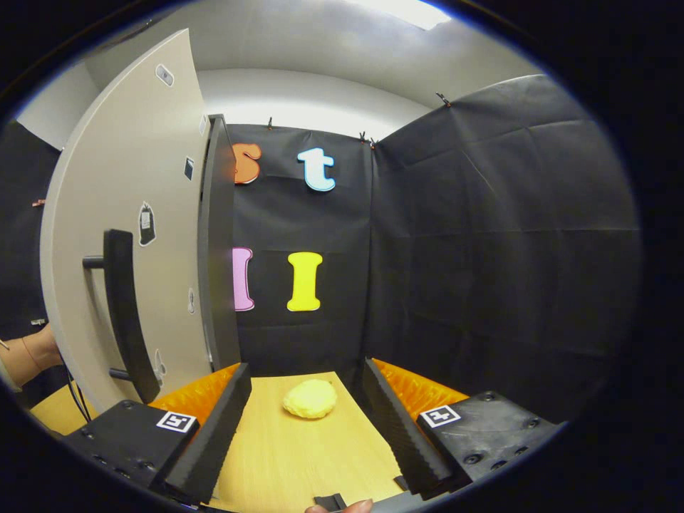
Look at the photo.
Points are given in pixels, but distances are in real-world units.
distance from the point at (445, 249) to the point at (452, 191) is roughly 10.3 cm
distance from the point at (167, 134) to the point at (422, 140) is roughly 41.5 cm
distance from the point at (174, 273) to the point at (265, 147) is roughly 42.5 cm
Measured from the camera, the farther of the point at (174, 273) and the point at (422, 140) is the point at (422, 140).
